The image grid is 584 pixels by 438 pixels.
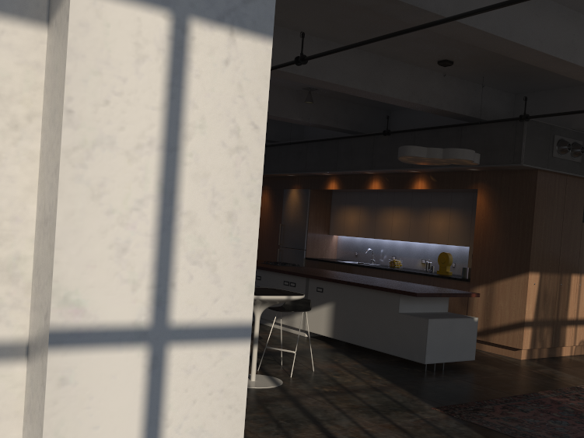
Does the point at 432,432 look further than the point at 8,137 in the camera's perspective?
Yes

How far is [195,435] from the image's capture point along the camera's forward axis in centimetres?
138

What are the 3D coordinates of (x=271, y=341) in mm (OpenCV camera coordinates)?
(-294, 1737, 9700)

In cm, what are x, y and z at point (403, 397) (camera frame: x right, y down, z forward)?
(113, 181, 682)

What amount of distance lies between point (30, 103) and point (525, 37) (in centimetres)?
581

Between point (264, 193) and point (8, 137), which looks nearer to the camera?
point (8, 137)

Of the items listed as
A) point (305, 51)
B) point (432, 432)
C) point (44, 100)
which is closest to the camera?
point (44, 100)

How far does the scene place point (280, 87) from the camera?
38.4 ft

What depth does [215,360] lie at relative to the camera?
140 centimetres

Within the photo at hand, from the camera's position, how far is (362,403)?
256 inches

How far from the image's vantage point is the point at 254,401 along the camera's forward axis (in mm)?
6328

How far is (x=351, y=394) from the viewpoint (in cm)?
685

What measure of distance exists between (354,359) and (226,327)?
24.8ft

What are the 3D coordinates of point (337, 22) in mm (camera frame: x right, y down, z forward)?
(519, -2205, 7843)

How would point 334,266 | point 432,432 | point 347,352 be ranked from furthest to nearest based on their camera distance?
point 334,266 > point 347,352 > point 432,432

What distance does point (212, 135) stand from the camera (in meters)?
1.38

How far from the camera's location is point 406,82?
9359 mm

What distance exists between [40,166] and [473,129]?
9.21 m

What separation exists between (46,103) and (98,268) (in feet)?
1.06

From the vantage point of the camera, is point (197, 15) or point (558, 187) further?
point (558, 187)

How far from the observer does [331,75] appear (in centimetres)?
867

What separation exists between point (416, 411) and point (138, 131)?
220 inches

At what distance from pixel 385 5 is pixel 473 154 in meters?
3.55
